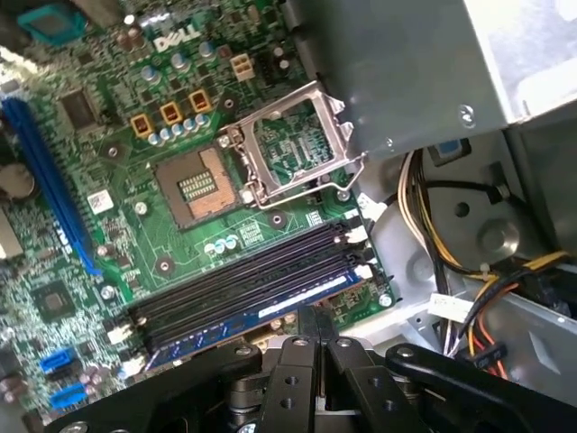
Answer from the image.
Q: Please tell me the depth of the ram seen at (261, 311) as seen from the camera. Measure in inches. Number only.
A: 8
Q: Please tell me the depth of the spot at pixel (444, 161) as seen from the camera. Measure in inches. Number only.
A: 9
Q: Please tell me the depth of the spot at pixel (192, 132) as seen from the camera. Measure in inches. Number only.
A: 8
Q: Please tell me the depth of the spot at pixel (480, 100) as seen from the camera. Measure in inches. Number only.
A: 3
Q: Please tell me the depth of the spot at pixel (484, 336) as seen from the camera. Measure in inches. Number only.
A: 8
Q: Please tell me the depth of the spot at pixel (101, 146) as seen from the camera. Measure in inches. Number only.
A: 8
